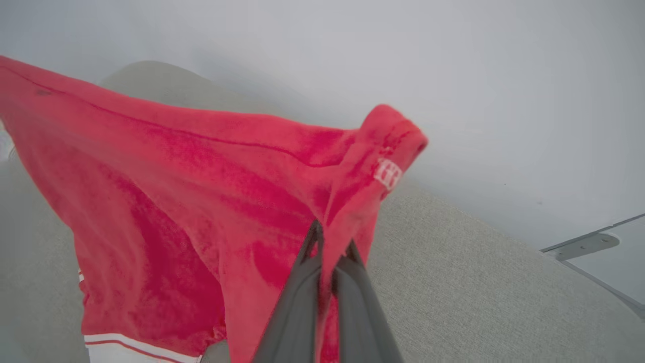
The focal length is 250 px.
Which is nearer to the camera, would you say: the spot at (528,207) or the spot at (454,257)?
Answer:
The spot at (454,257), it seems.
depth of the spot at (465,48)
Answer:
320mm or so.
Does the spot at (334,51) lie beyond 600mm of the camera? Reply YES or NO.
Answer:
NO.
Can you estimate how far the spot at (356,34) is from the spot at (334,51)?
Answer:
Just about 53mm.
